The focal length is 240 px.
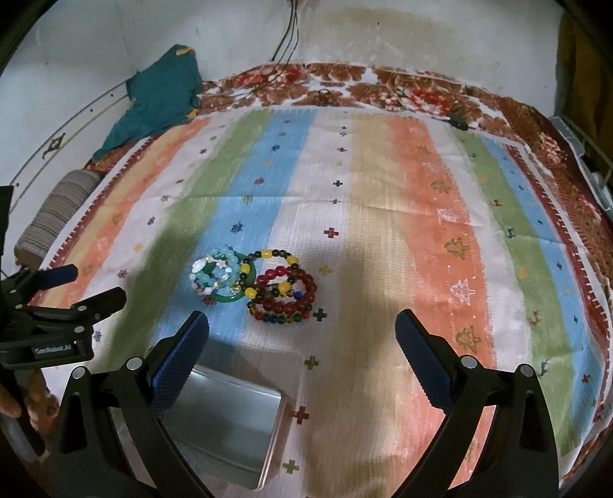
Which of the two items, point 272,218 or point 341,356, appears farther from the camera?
point 272,218

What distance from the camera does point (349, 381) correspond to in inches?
8.34

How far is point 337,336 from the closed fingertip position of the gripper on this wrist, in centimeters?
13.2

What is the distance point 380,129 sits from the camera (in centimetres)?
50.3

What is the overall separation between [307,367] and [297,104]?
2.309 ft

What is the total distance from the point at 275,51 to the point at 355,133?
625 mm

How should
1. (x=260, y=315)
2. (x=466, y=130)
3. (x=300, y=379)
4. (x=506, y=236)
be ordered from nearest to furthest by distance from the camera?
(x=300, y=379)
(x=260, y=315)
(x=506, y=236)
(x=466, y=130)

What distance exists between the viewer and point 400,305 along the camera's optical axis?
0.847 ft

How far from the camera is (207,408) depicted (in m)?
0.195

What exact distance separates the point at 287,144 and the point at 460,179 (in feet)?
1.232

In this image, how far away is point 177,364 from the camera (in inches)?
2.95

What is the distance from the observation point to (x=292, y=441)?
0.571ft

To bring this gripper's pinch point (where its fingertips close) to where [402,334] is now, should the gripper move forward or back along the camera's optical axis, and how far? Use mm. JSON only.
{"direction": "back", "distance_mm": 23}

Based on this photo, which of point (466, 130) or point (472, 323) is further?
point (466, 130)

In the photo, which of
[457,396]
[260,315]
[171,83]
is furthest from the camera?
[171,83]

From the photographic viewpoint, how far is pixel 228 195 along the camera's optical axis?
1.295ft

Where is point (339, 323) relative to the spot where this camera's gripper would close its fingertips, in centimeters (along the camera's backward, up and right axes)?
(-12.3, -4.4, 3.7)

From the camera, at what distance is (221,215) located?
369mm

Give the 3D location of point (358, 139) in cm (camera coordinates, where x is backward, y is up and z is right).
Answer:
(-47.7, 24.8, 11.7)

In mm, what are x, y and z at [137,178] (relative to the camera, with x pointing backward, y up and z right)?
(-482, 188, -440)

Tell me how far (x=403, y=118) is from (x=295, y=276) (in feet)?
1.818

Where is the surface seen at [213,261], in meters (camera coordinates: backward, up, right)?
(-0.307, -0.015, -0.127)

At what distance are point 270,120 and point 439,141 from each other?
44.7 cm

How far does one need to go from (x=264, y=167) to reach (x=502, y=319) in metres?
0.476

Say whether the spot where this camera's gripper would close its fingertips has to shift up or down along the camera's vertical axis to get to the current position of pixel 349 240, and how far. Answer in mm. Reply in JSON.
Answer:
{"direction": "up", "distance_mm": 50}

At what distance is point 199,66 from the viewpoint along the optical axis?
0.755m

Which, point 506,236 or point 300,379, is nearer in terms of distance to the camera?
point 300,379
